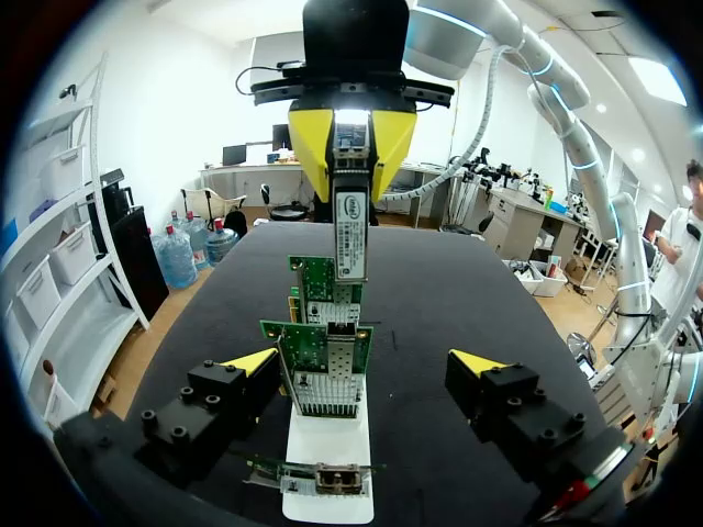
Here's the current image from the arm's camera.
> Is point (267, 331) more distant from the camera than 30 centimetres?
No.
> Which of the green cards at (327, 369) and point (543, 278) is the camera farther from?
Point (543, 278), I'd say.
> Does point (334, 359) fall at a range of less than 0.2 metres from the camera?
Yes.
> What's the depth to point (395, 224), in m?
Looks like 2.736 metres.
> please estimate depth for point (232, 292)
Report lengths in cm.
About 36.0 centimetres from the camera.
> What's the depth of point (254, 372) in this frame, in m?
0.077 metres from the camera.
